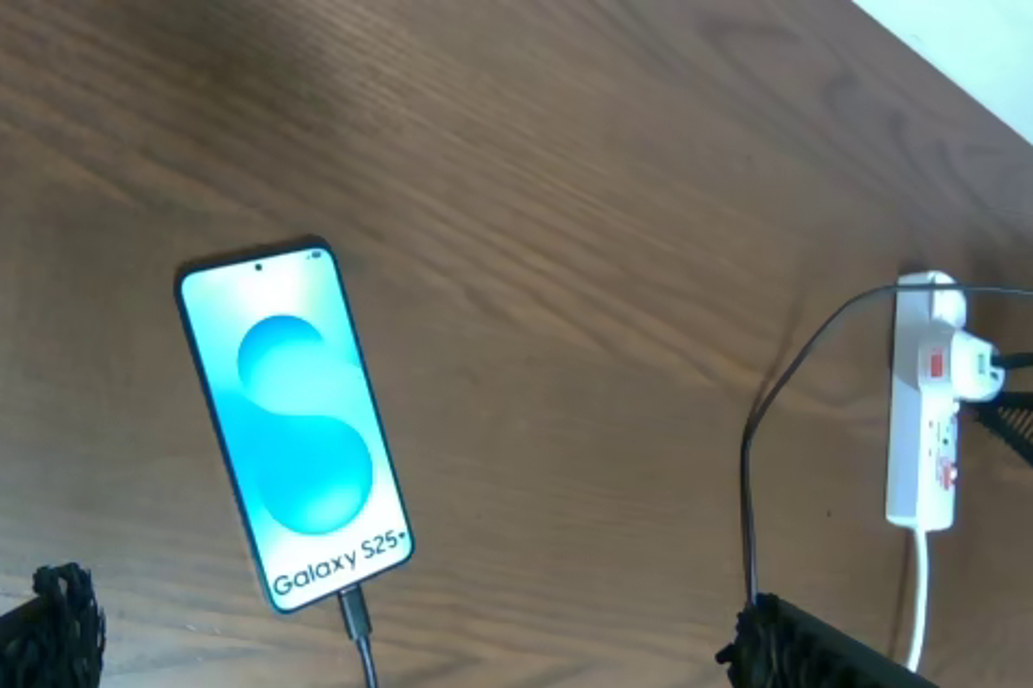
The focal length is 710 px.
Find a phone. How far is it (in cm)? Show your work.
Pixel: (260, 295)
Edges: (247, 249), (344, 586)
Size in the image = √((344 − 247)² + (586 − 249)²) = 351 px
Actual size ≈ 15.8 cm
Distance = focal length × actual size ÷ size in the image = 710 × 15.8 ÷ 351 = 32.0 cm
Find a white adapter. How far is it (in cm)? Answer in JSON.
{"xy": [947, 371], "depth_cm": 51.1}
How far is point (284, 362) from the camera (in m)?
0.314
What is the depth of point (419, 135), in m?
0.365
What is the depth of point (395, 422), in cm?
35.0
